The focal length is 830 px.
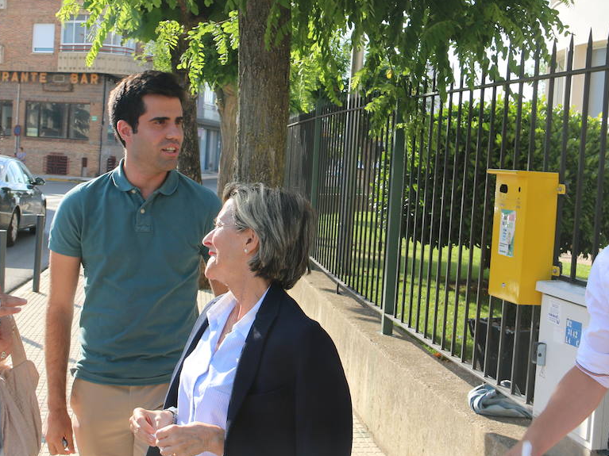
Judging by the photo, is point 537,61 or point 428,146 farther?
point 428,146

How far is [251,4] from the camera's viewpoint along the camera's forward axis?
15.4 ft

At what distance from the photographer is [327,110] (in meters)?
8.09

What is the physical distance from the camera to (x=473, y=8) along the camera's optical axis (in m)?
4.06

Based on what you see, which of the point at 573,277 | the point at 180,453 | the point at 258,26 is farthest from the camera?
the point at 258,26

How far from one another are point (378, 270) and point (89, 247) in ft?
12.4

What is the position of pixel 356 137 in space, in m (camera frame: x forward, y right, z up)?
(7.01, 0.44, 0.77)

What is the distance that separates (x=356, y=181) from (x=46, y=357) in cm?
449

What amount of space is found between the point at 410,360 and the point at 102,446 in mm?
2479

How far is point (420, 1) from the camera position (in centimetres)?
410

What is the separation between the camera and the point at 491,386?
13.7 feet

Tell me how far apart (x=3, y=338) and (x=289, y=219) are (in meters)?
1.11

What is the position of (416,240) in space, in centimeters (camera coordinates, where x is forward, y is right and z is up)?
(575, 77, -9)

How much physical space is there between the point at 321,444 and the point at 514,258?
6.46 feet

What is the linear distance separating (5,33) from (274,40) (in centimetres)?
4274

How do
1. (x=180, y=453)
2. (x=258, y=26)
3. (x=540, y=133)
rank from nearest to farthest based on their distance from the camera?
(x=180, y=453) → (x=258, y=26) → (x=540, y=133)

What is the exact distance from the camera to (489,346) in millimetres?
4233

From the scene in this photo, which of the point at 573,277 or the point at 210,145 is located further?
the point at 210,145

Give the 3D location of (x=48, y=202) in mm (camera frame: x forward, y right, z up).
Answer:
(25491, -8005, 794)

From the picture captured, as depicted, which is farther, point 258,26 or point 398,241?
point 398,241

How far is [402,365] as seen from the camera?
4.97m

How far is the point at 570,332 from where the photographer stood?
11.1 feet

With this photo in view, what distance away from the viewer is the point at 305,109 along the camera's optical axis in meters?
12.4
